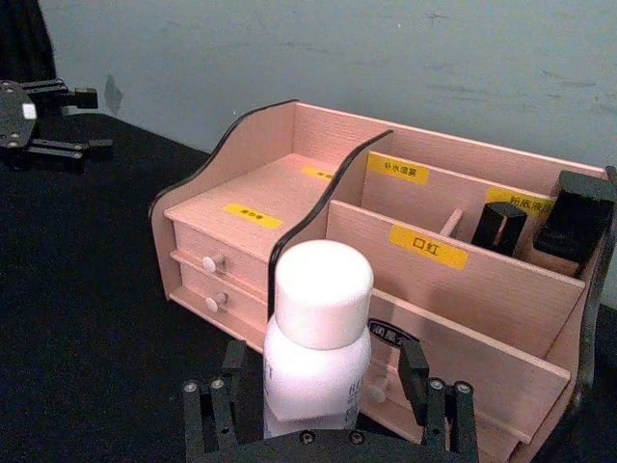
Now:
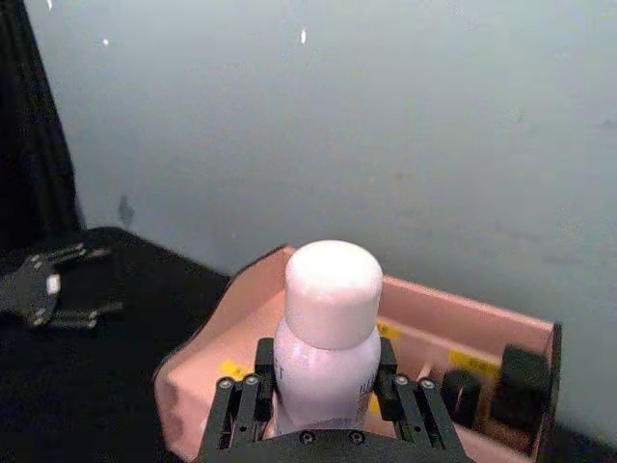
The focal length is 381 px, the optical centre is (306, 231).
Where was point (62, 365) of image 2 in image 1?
[47, 225]
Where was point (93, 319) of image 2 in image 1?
[79, 152]
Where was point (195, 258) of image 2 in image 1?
[190, 143]
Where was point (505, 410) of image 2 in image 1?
[556, 234]
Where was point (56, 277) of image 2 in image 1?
[31, 106]
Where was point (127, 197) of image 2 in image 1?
[114, 77]
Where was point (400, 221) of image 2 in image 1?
[429, 76]
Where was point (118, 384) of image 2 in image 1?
[109, 244]
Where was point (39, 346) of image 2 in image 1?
[21, 209]
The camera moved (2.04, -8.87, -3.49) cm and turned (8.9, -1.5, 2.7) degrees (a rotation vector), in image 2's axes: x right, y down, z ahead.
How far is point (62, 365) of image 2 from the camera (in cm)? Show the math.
In image 1: (47, 225)
Lens distortion: small
Corrected for the turn = (47, 225) rotated by (-8.9, 1.5, -2.7) degrees = (60, 296)
Parallax in y = 296 - 365 = -69 px
Pixels from centre = 296 - 231 = 65 px
Depth = (focal length × move down - pixels from centre × move ahead) / parallax = (381 × (-8.87) - 65 × (-3.49)) / (-69) = (-3379.47 - (-226.85)) / (-69) = -3152.62 / (-69) = 45.7 cm
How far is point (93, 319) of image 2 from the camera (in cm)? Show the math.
In image 1: (79, 152)
Lens distortion: small
Corrected for the turn = (79, 152) rotated by (-8.9, 1.5, -2.7) degrees = (94, 223)
Parallax in y = 223 - 319 = -96 px
Pixels from centre = 223 - 231 = -8 px
Depth = (focal length × move down - pixels from centre × move ahead) / parallax = (381 × (-8.87) - (-8) × (-3.49)) / (-96) = (-3379.47 - 27.92) / (-96) = -3407.39 / (-96) = 35.5 cm
